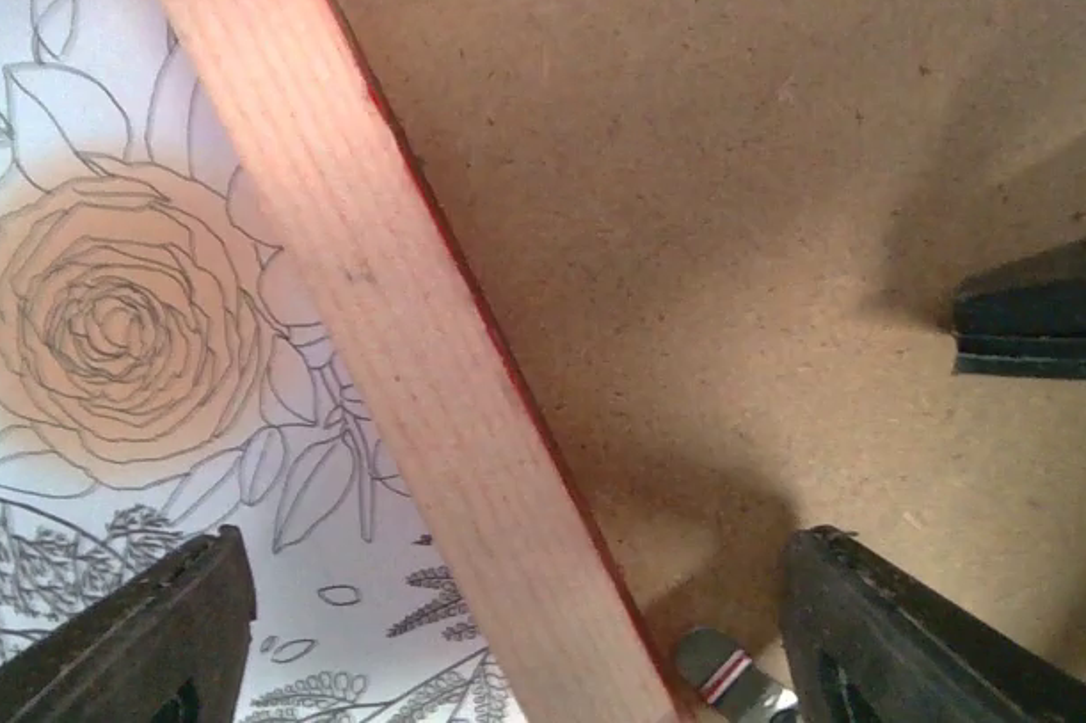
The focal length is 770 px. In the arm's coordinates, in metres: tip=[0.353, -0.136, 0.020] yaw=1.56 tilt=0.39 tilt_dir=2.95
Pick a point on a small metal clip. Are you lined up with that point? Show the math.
Small metal clip: at (718, 679)
Spot straight below the gripper: (514, 572)
Offset right in the picture ≈ 0.026 m
Offset up in the picture ≈ -0.015 m
Picture right, in the arm's axes = (cos(yaw), sin(yaw)) = (cos(1.56), sin(1.56)) = (0.011, 1.000)
Picture up, in the arm's axes = (-sin(yaw), cos(yaw)) = (-1.000, 0.011)
Move = offset right · picture right + offset up · picture up = 0.026 · (0.011, 1.000) + (-0.015) · (-1.000, 0.011) = (0.015, 0.026) m
Target = tip + move = (0.353, -0.136) + (0.015, 0.026) = (0.368, -0.110) m
Distance to move = √(0.015² + 0.026²) = 0.030 m
Lined up (within 0.02 m)? 0.030 ≥ 0.02, so no
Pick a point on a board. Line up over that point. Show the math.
Board: at (738, 103)
Spot straight below the gripper: (514, 572)
Offset right in the picture ≈ 0.027 m
Offset up in the picture ≈ 0.057 m
Picture right, in the arm's axes = (cos(yaw), sin(yaw)) = (cos(1.56), sin(1.56)) = (0.011, 1.000)
Picture up, in the arm's axes = (-sin(yaw), cos(yaw)) = (-1.000, 0.011)
Move = offset right · picture right + offset up · picture up = 0.027 · (0.011, 1.000) + 0.057 · (-1.000, 0.011) = (-0.057, 0.028) m
Target = tip + move = (0.353, -0.136) + (-0.057, 0.028) = (0.296, -0.108) m
Distance to move = √((-0.057)² + 0.028²) = 0.064 m
Lined up to begin with (within 0.02 m)? 0.064 ≥ 0.02, so no
